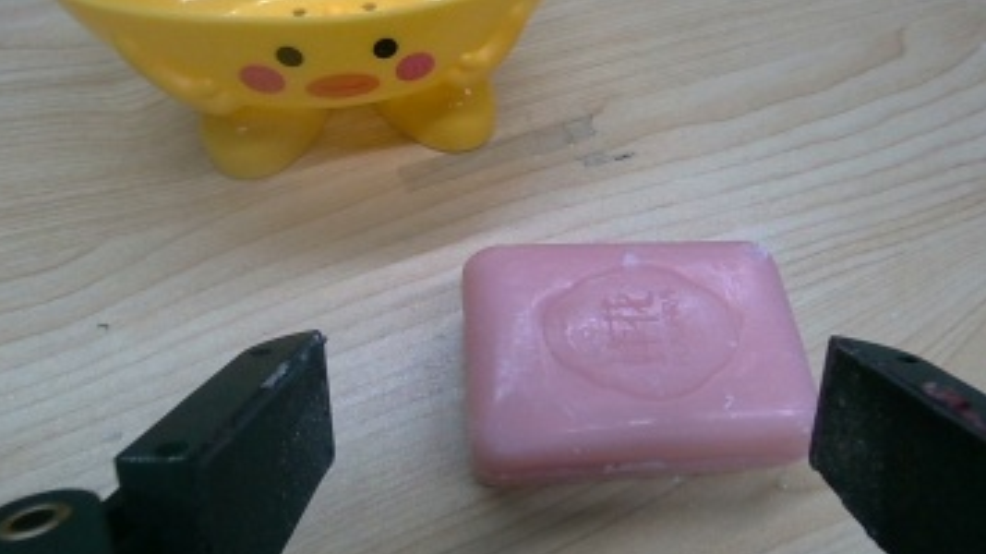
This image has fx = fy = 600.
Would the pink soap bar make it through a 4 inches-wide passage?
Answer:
yes
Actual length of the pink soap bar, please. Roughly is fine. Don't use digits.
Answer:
three inches
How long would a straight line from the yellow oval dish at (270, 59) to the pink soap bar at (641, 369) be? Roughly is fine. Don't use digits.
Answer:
four inches
